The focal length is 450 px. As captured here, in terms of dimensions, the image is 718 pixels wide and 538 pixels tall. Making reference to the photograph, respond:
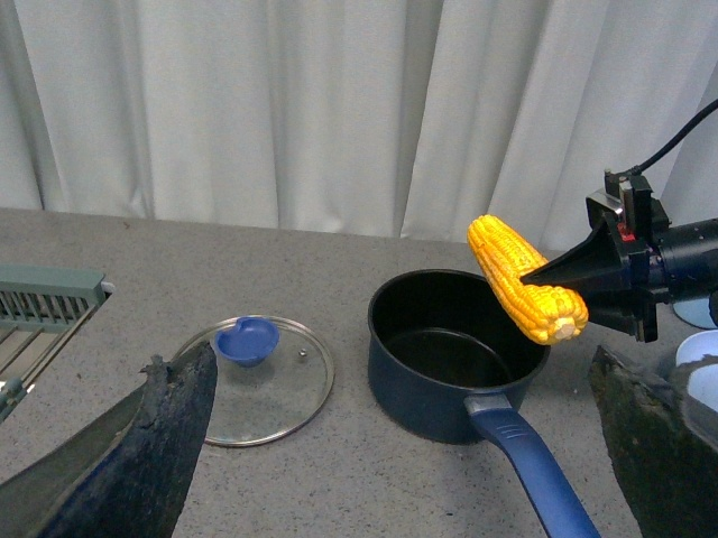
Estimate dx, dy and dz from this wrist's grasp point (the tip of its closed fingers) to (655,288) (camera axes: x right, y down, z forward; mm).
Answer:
(191, -13, 197)

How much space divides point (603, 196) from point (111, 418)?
0.350m

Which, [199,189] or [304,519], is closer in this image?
[304,519]

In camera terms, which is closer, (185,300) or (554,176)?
(185,300)

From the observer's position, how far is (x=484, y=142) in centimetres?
64.0

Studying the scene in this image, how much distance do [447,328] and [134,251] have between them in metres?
0.459

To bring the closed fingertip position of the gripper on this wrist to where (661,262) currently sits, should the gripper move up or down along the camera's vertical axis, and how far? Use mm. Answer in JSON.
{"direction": "up", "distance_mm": 30}

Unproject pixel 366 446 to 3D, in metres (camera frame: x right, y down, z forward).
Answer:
(0.007, 0.153, 0.400)

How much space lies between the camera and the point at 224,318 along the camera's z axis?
53.6 centimetres

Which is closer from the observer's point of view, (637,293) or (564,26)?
(637,293)

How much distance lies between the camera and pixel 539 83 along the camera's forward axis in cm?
56.5

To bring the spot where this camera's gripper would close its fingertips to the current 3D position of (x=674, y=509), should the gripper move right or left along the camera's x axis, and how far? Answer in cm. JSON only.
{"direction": "right", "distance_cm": 4.4}

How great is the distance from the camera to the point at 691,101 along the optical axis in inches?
23.15

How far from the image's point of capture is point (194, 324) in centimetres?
52.5

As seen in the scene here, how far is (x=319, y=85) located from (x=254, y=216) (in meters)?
0.229

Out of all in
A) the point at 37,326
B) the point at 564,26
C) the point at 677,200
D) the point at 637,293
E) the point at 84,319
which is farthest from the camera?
the point at 677,200

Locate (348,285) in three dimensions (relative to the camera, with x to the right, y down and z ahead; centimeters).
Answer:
(-1.4, 1.2, 60.6)

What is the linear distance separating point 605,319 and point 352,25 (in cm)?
44.8

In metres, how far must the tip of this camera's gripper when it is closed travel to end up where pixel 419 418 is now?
0.314

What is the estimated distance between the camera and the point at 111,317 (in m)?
0.528

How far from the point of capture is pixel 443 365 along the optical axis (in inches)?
19.01

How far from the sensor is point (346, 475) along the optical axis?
14.79 inches

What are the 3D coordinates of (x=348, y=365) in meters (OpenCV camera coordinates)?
(-0.011, 0.097, 0.482)

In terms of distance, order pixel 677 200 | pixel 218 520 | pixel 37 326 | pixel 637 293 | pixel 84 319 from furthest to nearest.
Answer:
1. pixel 677 200
2. pixel 37 326
3. pixel 84 319
4. pixel 218 520
5. pixel 637 293

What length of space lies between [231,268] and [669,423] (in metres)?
0.595

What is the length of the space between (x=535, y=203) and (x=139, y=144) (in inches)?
23.76

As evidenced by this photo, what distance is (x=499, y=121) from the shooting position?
623mm
